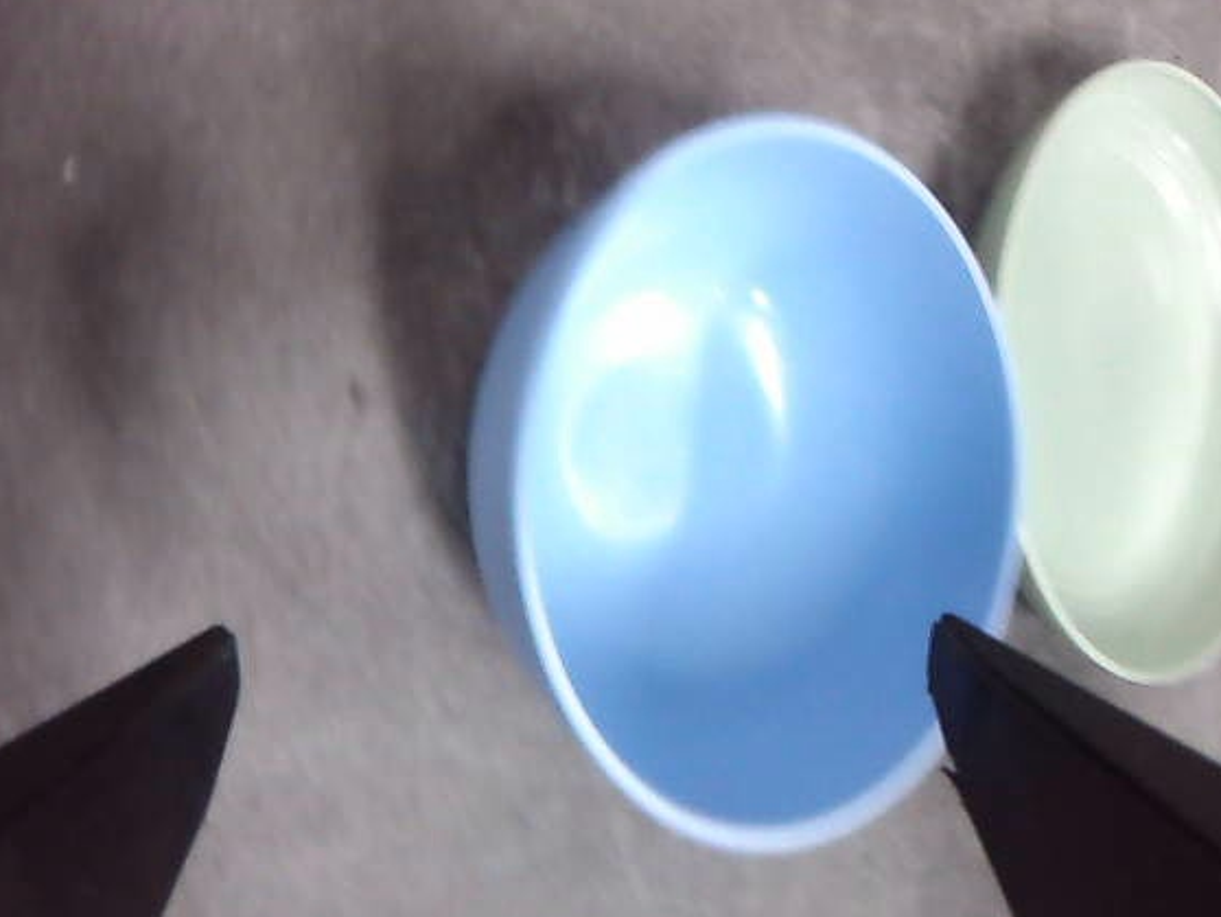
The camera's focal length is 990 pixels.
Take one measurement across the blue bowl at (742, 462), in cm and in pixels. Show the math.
Actual span ≈ 13.5 cm
Edges: (743, 117), (743, 850)
Span in the image = 850 - 117 = 733 px
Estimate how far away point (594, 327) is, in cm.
22.1
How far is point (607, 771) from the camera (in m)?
0.166
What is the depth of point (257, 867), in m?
0.188
